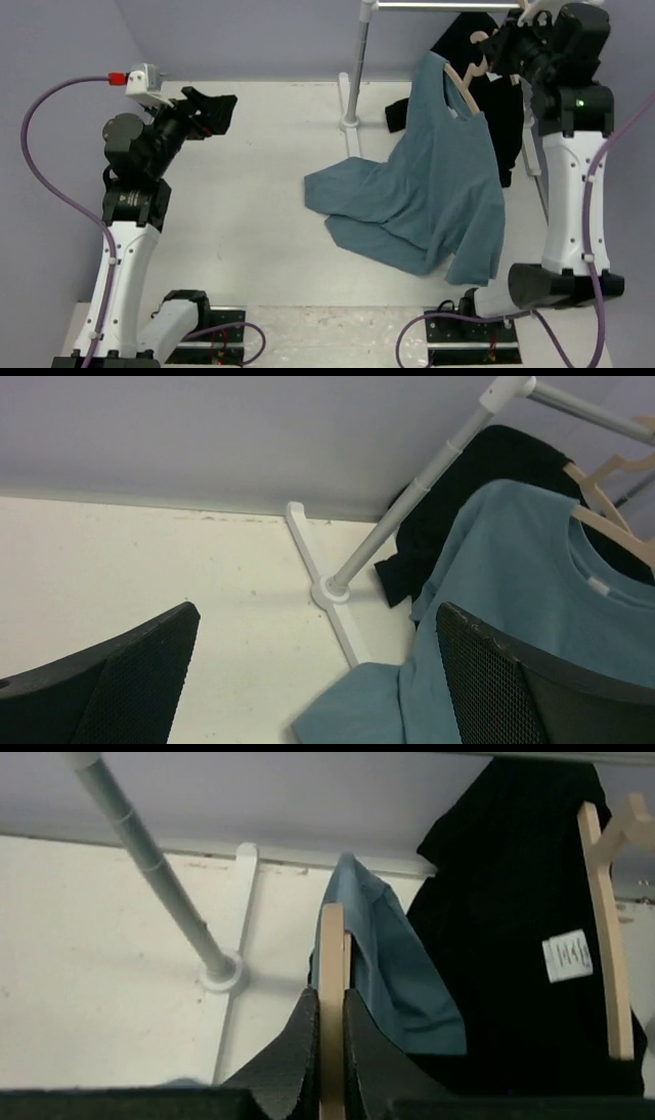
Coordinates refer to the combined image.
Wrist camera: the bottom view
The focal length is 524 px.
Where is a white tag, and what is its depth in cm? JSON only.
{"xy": [566, 957], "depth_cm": 36.0}
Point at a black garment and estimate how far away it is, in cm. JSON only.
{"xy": [501, 894], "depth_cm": 51.4}
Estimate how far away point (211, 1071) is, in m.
0.581
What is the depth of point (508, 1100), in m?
0.033
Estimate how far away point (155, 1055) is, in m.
0.615
